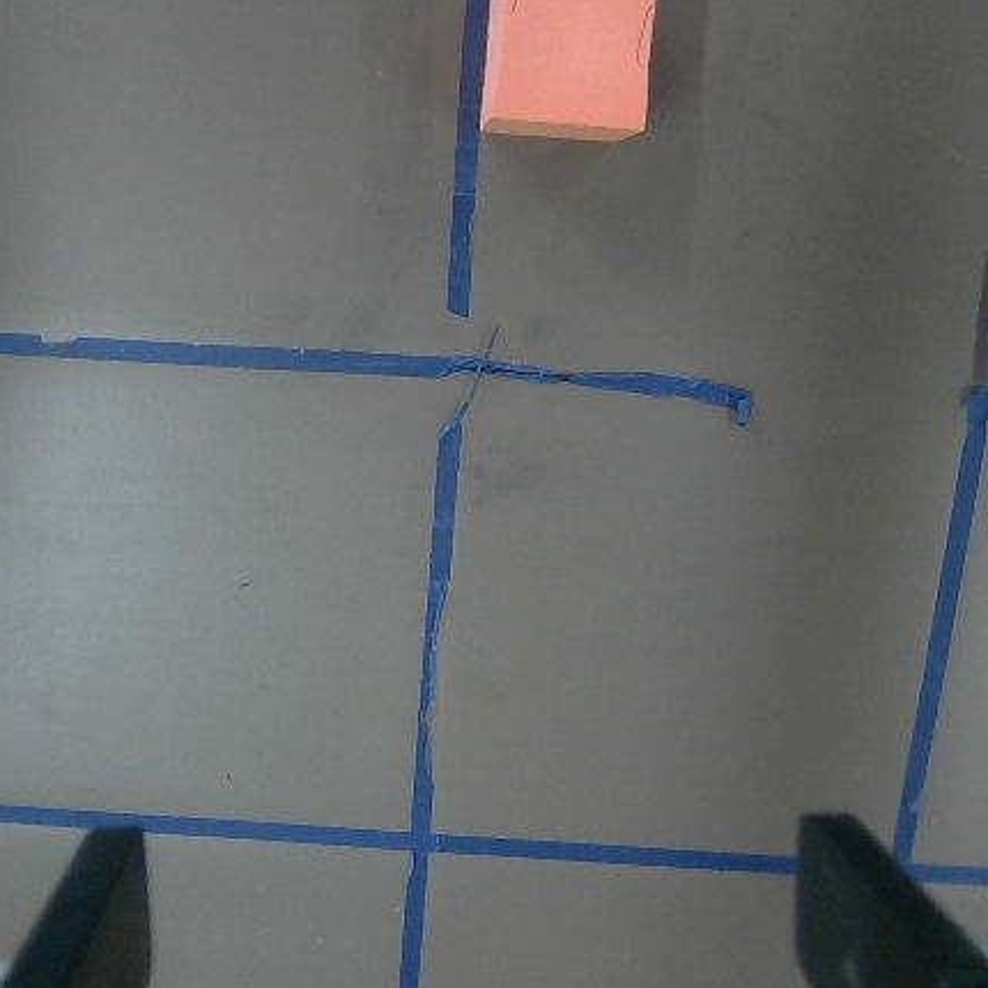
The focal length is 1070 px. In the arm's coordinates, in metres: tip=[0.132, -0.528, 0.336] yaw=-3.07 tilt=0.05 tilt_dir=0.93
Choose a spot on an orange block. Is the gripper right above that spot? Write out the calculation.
Orange block: at (568, 10)
Where the gripper would land: (439, 483)
Offset right in the picture ~ 0.050 m
Offset up in the picture ~ 0.190 m
Picture right, in the arm's axes = (cos(yaw), sin(yaw)) = (cos(-3.07), sin(-3.07)) = (-0.997, -0.072)
Picture up, in the arm's axes = (-sin(yaw), cos(yaw)) = (0.072, -0.997)
Move = offset right * picture right + offset up * picture up = 0.050 * (-0.997, -0.072) + 0.190 * (0.072, -0.997) = (-0.036, -0.193) m
Target = tip + move = (0.132, -0.528) + (-0.036, -0.193) = (0.096, -0.721) m
Distance to move = sqrt((-0.036)**2 + (-0.193)**2) = 0.196 m
Lined up (within 0.02 m)? 0.196 >= 0.02, so no
